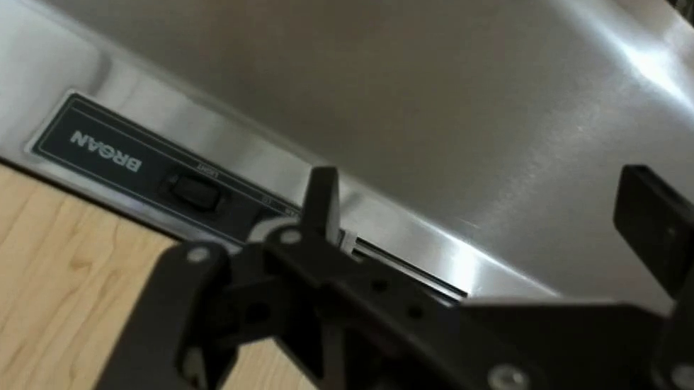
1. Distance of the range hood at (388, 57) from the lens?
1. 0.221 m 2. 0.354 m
1
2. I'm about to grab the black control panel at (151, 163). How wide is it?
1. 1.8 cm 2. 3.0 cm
2
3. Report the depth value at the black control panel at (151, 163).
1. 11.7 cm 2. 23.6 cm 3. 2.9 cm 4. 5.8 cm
2
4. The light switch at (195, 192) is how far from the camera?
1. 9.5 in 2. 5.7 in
1
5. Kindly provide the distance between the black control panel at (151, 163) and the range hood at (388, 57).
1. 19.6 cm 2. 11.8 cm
2
